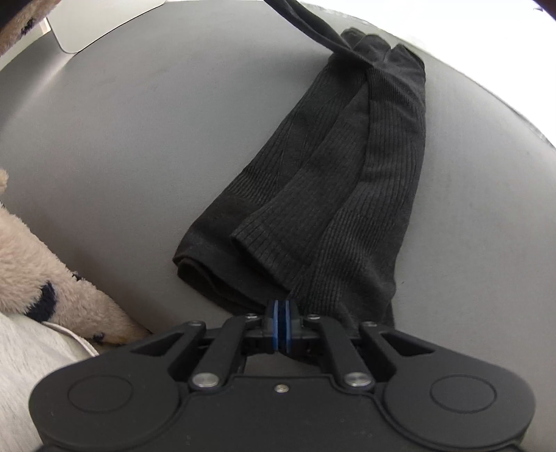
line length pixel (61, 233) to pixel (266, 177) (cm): 22
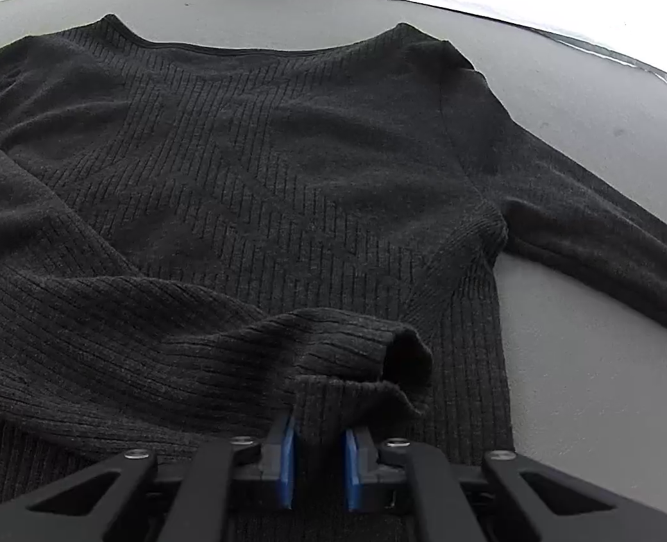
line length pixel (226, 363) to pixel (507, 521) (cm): 10
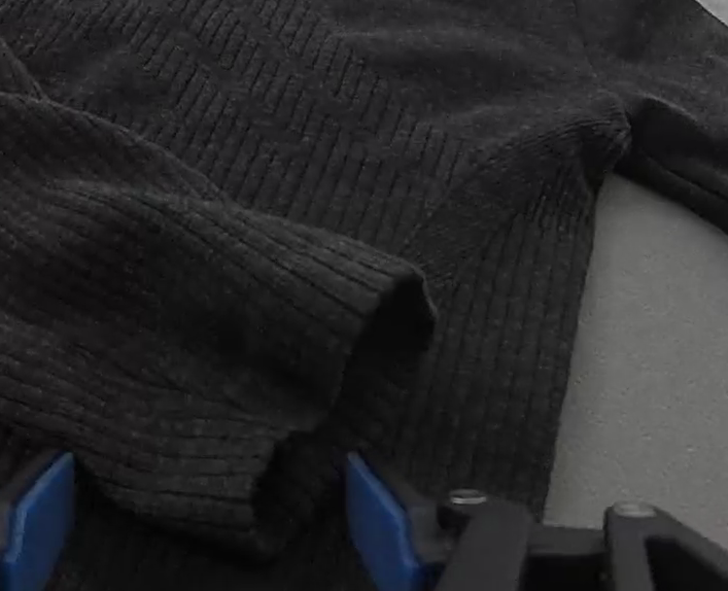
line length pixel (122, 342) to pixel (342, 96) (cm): 10
